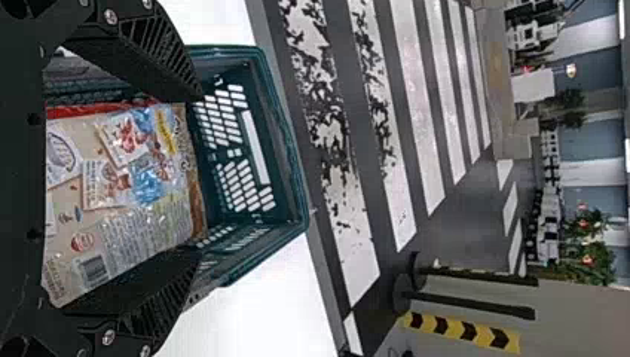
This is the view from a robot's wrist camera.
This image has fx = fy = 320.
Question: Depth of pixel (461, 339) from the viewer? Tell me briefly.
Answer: 2.28m or so.

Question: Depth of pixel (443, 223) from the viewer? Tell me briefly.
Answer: 3.41m or so.

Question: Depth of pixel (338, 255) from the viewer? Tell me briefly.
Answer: 1.93m or so.

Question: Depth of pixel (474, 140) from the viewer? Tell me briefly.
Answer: 4.66m or so.

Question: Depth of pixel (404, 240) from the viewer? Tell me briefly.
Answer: 2.66m or so.

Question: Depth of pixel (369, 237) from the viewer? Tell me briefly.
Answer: 2.22m or so.

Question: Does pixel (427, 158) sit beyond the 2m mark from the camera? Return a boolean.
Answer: true

